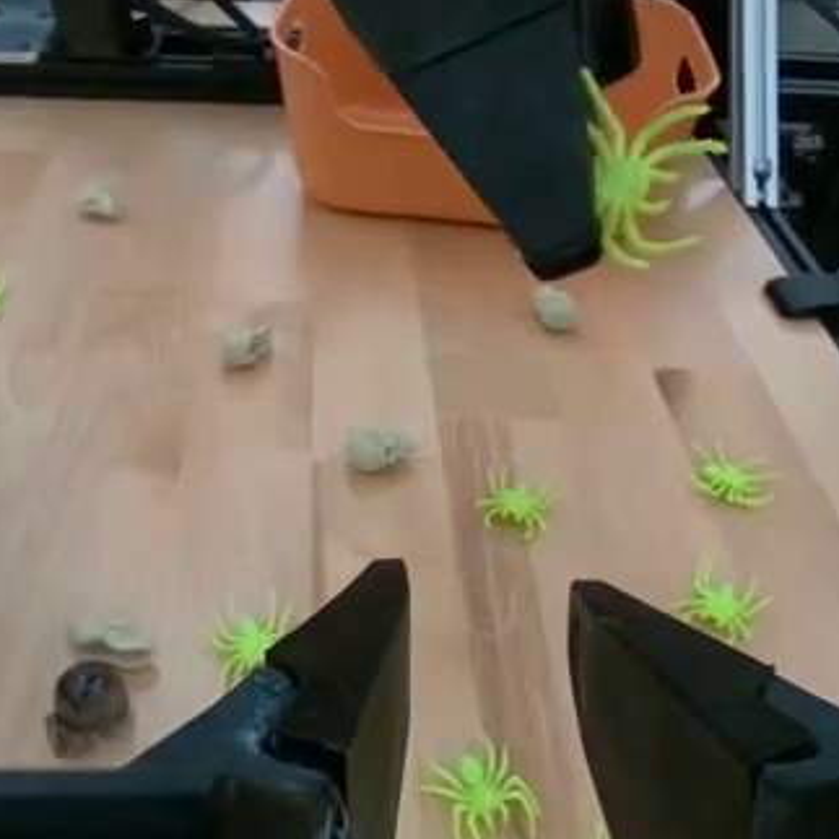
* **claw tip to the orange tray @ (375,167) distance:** 33.6 centimeters
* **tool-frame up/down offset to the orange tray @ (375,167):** up 5.2 centimeters
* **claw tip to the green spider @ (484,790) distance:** 13.3 centimeters
